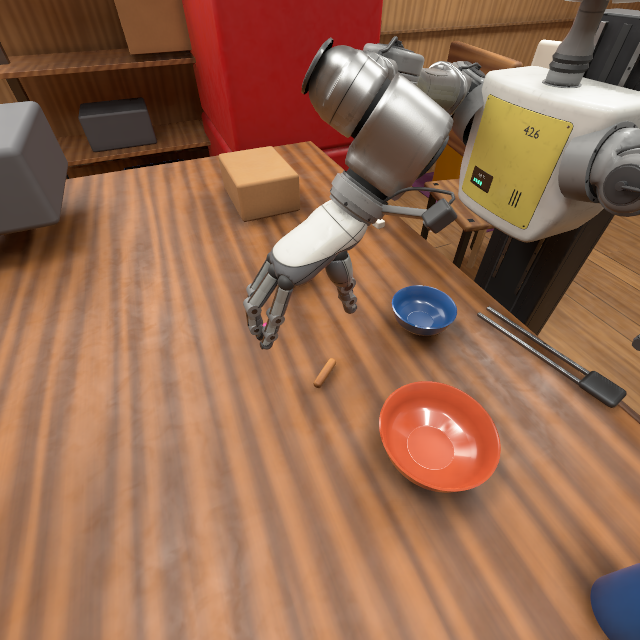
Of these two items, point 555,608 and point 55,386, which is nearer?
point 555,608

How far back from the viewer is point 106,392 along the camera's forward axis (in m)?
0.56

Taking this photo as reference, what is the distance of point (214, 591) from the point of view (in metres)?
0.39

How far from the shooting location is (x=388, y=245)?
849 mm

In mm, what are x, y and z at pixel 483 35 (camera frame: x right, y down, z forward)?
(1134, -1974, 2490)

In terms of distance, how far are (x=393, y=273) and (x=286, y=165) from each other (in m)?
0.42

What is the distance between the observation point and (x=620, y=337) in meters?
1.71

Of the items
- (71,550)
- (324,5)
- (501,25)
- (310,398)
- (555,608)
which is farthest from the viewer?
(501,25)

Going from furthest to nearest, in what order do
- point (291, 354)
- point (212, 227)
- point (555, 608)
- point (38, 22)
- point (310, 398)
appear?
point (38, 22) > point (212, 227) > point (291, 354) > point (310, 398) > point (555, 608)

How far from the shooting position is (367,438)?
1.667 feet

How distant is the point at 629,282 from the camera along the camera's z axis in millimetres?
2003

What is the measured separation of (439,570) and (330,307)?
44.1 cm

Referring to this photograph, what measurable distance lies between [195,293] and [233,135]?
0.86 meters

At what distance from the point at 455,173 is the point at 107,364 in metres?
2.56

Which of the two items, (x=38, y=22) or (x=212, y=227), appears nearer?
(x=212, y=227)

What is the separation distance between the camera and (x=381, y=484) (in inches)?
18.25

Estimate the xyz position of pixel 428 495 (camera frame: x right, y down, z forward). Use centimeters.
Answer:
(13.7, 22.2, 45.4)

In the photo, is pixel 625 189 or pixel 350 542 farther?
pixel 625 189

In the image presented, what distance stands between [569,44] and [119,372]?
3.164ft

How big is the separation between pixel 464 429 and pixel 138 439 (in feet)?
1.50

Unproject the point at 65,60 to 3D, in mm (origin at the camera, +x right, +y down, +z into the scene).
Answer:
(-1107, -1129, 1561)

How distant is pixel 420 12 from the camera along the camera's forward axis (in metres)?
2.24

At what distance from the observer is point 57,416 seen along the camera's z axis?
1.752ft
